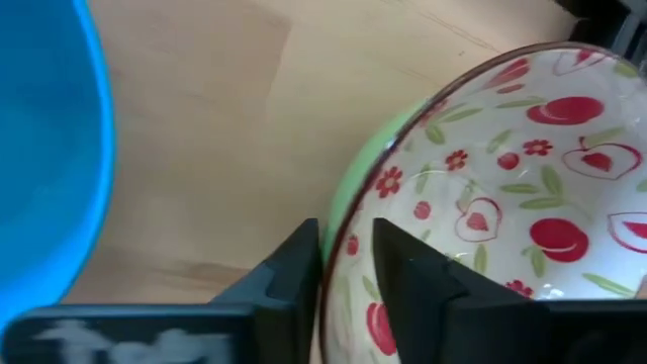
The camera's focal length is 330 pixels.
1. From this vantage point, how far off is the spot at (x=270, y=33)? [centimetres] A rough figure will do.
About 10 centimetres from the camera.
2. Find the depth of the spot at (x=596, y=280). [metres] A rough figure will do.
Close to 0.12 metres.
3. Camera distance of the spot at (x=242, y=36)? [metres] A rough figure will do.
It's about 0.10 metres away.
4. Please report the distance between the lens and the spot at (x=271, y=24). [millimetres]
Roughly 102 millimetres from the viewpoint.
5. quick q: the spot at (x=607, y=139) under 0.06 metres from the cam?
No.
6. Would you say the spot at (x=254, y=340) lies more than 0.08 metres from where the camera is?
No.
